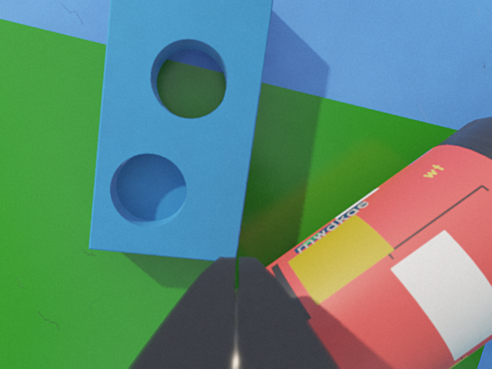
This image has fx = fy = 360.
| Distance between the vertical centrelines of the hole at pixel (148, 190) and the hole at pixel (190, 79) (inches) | 1.6 in |
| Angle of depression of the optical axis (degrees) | 79° |
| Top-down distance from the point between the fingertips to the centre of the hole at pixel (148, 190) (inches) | 1.2 in |
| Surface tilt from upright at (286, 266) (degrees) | 4° |
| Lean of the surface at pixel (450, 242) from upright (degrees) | 53° |
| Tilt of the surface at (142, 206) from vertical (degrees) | 90° |
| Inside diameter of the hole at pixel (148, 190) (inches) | 1.0 in |
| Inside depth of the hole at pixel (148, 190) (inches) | 0.4 in |
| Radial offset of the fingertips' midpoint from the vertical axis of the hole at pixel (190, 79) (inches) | 2.0 in |
